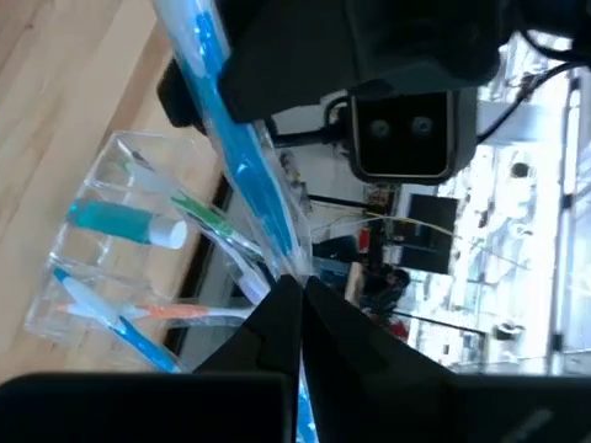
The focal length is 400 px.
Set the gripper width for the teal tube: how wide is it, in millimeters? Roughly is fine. 26 mm
